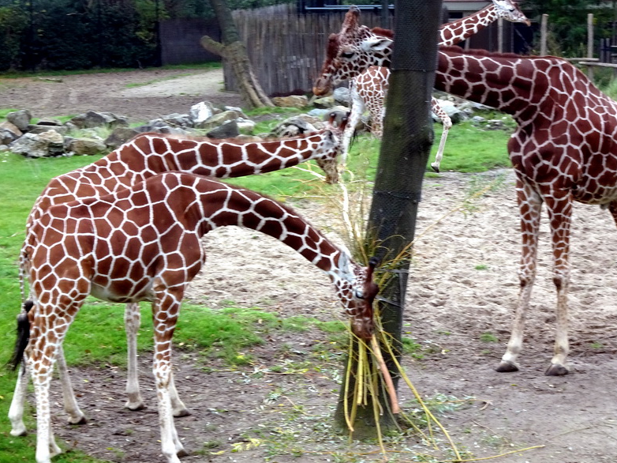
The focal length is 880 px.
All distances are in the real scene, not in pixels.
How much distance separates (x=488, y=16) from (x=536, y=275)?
16.1 feet

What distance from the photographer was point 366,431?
21.3 ft

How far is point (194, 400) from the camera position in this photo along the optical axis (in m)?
7.35

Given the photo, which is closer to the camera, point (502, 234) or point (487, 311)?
point (487, 311)

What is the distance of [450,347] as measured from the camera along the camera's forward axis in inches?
336

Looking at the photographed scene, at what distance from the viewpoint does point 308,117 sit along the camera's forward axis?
60.6 ft

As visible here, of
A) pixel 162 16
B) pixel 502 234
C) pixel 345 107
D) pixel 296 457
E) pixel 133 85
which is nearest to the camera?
pixel 296 457

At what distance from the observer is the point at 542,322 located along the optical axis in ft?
30.1

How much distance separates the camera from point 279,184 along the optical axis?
45.6ft

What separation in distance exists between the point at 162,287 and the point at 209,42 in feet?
63.5

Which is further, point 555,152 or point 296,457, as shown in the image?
point 555,152

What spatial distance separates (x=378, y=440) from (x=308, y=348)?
83.7 inches

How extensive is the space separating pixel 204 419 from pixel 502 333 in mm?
3427

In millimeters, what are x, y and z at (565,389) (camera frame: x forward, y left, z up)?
(7538, -2207, -1353)

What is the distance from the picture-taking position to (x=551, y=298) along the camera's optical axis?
32.1 feet

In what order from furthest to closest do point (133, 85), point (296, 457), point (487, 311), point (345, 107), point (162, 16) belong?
point (162, 16), point (133, 85), point (345, 107), point (487, 311), point (296, 457)

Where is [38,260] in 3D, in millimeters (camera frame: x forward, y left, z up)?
(6026, 1848, -197)

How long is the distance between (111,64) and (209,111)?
17370 millimetres

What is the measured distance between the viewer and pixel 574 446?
20.8ft

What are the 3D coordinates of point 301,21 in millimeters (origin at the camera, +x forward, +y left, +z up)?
(25105, 190, 5951)

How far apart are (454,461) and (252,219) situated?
7.28ft

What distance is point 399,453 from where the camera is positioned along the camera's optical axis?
6.25 metres

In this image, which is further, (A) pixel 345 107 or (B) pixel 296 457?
(A) pixel 345 107
